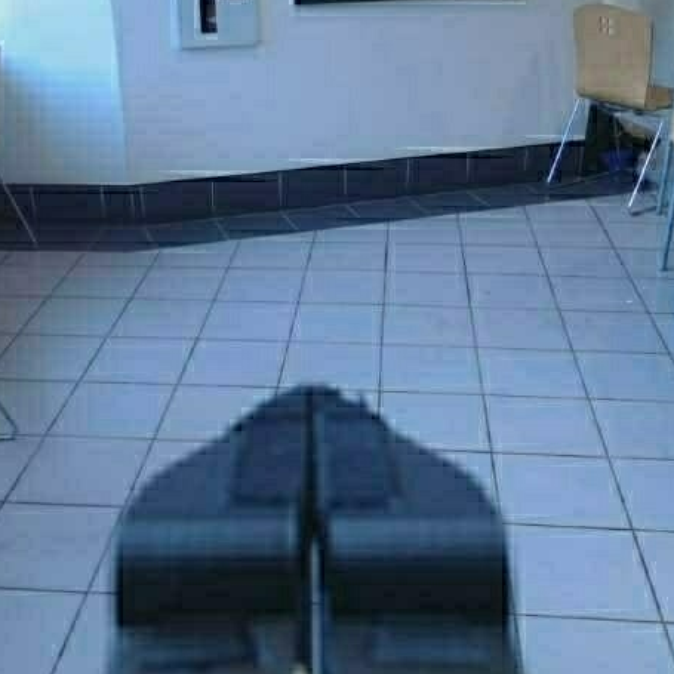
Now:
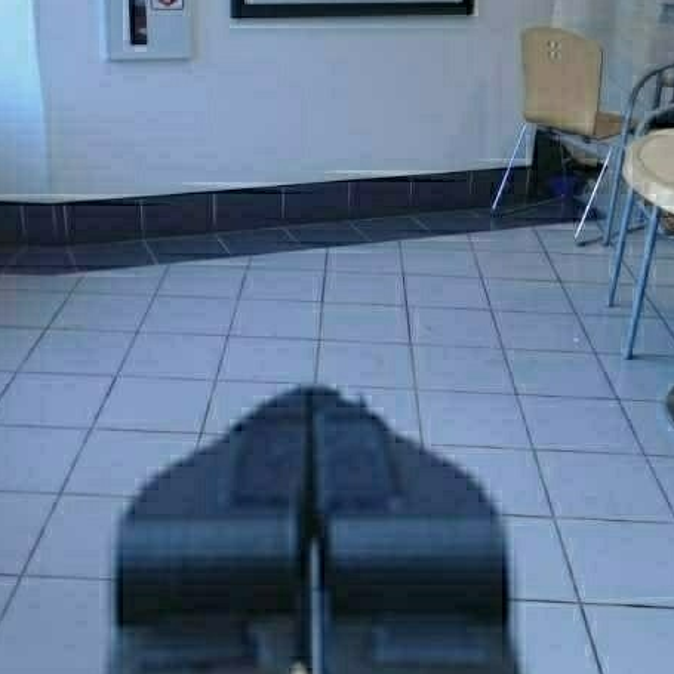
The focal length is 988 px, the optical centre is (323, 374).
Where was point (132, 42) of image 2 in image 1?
[203, 30]
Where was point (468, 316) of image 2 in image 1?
[525, 281]
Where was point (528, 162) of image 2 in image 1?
[581, 137]
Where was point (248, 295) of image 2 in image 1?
[315, 266]
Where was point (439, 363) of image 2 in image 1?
[497, 324]
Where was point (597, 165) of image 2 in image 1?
[649, 138]
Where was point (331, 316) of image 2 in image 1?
[392, 283]
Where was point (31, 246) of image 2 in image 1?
[112, 226]
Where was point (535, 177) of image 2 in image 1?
[589, 151]
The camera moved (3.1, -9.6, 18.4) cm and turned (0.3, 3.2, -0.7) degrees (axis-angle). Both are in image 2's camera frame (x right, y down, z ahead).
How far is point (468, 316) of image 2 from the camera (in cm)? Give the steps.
In image 1: (525, 281)
Lens distortion: small
With the camera's turn undone = (525, 281) rotated by (-0.3, -3.2, 0.7) degrees = (469, 289)
Parallax in y = 289 - 316 = -27 px
Pixels from centre = 289 - 374 = -85 px
Depth = (focal length * move down - pixels from centre * move ahead) / parallax = (988 * (-9.6) - (-85) * 18.4) / (-27) = (-9484.8 - (-1564)) / (-27) = -7920.8 / (-27) = 293.4 cm
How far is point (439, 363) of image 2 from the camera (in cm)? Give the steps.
In image 1: (497, 324)
Lens distortion: small
With the camera's turn undone = (497, 324) rotated by (-0.3, -3.2, 0.7) degrees = (441, 331)
Parallax in y = 331 - 363 = -32 px
Pixels from centre = 331 - 374 = -43 px
Depth = (focal length * move down - pixels from centre * move ahead) / parallax = (988 * (-9.6) - (-43) * 18.4) / (-32) = (-9484.8 - (-791.2)) / (-32) = -8693.6 / (-32) = 271.7 cm
